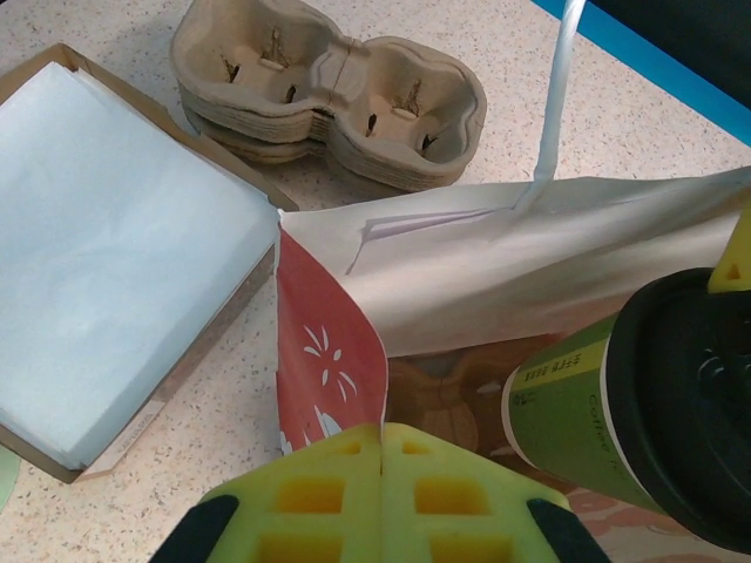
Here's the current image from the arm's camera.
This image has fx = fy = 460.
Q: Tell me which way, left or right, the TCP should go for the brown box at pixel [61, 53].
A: Confirmed: left.
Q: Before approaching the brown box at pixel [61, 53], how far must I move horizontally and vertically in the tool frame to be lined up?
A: To center the brown box at pixel [61, 53] on the tool axis, the gripper moves 231 millimeters to the left and 71 millimeters up.
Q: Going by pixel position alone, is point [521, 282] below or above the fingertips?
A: In the camera image, point [521, 282] is above the fingertips.
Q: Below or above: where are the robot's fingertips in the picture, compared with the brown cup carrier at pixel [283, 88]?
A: In the picture, the robot's fingertips are below the brown cup carrier at pixel [283, 88].
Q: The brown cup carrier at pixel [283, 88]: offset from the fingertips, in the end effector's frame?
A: You'd move 76 millimeters to the left, 46 millimeters up and 302 millimeters forward.
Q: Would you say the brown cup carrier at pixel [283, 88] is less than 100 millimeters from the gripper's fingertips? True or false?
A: false
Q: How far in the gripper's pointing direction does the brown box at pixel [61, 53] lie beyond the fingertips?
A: It's 289 millimeters.
